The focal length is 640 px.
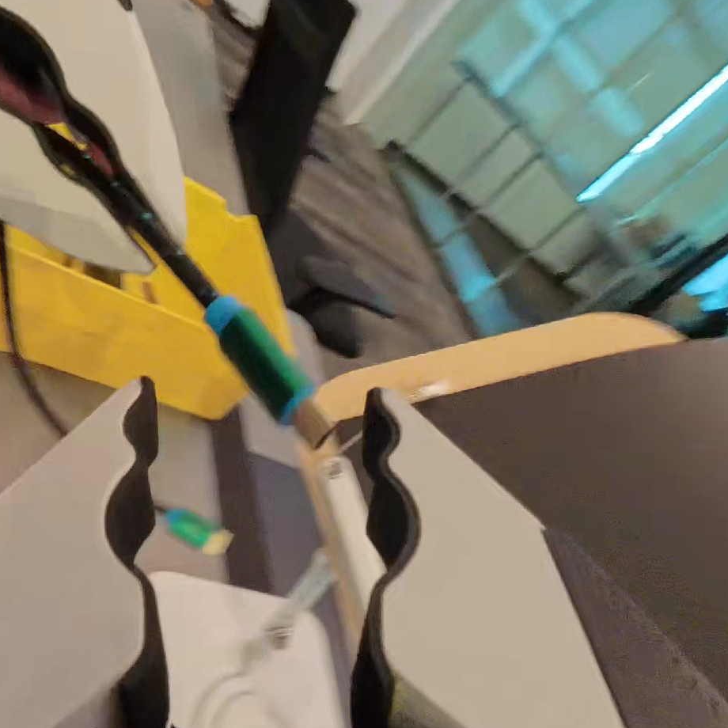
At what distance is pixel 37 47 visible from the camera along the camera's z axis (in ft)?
0.51

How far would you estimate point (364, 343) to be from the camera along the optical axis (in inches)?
112.53

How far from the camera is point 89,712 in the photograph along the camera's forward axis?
0.06 m

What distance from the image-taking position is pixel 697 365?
0.41 meters

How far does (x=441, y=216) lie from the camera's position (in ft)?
17.43

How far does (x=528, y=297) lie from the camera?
5.33 m
